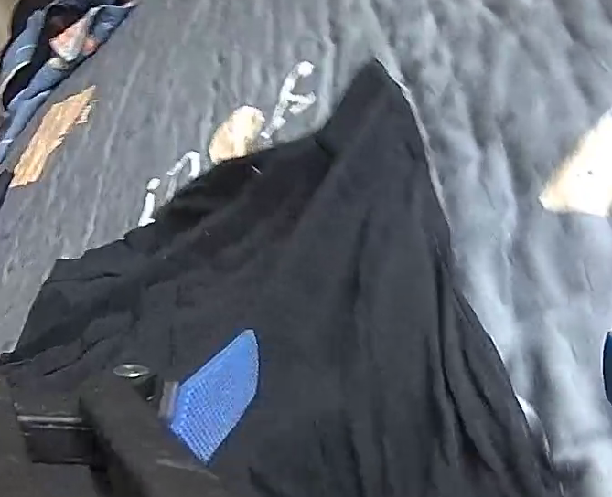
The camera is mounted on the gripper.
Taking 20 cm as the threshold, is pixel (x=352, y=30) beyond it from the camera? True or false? true
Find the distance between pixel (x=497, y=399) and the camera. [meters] approximately 0.246 m
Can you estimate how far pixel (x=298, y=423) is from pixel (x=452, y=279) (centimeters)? approximately 9.5 cm
